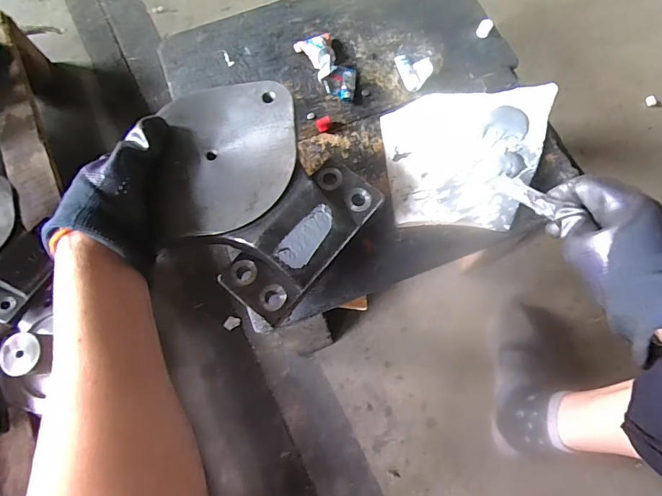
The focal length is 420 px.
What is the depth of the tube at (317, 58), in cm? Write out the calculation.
Opposite edges: (308, 38), (322, 81)
Real size ≈ 4.6 cm
Size in the image = √((322 − 308)² + (81 − 38)²) = 45 px
Distance = focal length × real size / size in the image = 420 × 4.6 / 45 = 42.9 cm
